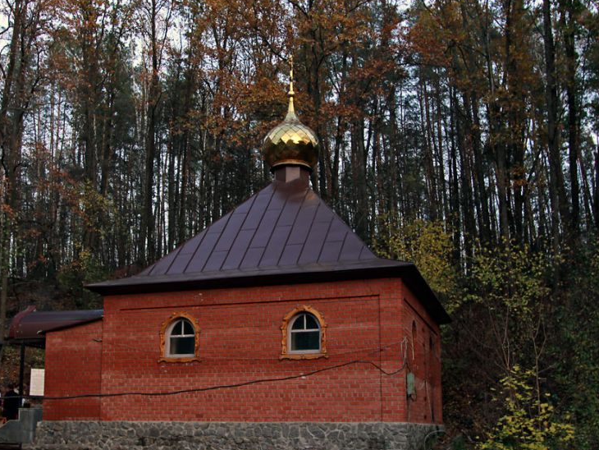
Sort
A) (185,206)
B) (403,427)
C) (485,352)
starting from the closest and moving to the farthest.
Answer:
(403,427) → (485,352) → (185,206)

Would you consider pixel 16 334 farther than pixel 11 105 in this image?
No

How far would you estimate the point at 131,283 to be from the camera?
1345 cm

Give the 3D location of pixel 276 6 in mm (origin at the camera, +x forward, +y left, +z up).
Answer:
(23468, 767, 7391)

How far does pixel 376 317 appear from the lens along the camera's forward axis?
12086 millimetres

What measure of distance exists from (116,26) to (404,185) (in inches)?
551

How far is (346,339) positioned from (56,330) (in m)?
6.14

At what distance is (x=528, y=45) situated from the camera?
2393cm

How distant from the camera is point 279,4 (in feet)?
77.1

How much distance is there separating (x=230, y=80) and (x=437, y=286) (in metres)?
9.54

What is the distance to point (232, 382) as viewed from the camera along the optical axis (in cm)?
1266

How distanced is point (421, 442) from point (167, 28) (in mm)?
19077

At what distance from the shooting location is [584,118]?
23.6 metres

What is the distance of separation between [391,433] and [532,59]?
56.0 feet

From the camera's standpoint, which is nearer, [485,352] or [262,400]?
[262,400]

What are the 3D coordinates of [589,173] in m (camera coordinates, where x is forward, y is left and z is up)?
(32.75, -13.74, 2.43)

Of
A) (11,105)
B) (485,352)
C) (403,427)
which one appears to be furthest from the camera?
(11,105)

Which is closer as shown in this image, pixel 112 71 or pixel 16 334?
pixel 16 334

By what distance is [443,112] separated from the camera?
30868 mm

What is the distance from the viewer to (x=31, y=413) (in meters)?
14.0

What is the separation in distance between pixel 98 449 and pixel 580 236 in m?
15.3

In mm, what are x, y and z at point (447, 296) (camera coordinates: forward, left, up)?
(21225, -4572, -2192)

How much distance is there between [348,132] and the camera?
99.1 ft
